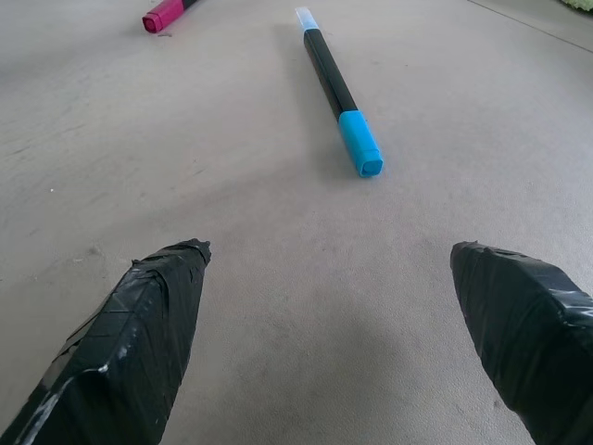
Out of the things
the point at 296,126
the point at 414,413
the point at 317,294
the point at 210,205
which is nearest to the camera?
the point at 414,413

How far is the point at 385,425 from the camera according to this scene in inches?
3.63

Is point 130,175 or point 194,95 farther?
point 194,95

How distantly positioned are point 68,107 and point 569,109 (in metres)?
0.247

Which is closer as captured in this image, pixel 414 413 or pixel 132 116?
pixel 414 413

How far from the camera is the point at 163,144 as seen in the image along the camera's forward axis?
0.530ft

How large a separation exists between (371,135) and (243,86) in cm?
7.4

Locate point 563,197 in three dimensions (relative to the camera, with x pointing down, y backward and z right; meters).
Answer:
(-0.010, -0.142, 0.106)

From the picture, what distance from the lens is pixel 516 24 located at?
0.759 feet

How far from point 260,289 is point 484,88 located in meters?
0.158

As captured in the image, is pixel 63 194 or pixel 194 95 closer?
pixel 63 194

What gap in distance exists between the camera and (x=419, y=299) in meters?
0.114

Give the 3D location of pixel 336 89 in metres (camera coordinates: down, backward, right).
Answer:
(-0.064, -0.176, 0.021)

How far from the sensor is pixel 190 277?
88 millimetres

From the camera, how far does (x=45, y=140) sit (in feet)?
0.540

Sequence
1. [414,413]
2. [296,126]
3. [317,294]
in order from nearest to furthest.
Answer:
[414,413] → [317,294] → [296,126]

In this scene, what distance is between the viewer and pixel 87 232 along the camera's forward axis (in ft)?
0.435

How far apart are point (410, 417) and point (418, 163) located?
0.322 ft

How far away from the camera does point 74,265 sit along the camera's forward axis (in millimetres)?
123

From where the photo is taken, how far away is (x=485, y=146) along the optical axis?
0.160 m

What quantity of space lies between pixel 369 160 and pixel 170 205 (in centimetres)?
8.0

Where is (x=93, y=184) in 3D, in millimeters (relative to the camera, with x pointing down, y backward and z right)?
(-16, -148, -81)

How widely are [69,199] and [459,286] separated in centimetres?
14.2
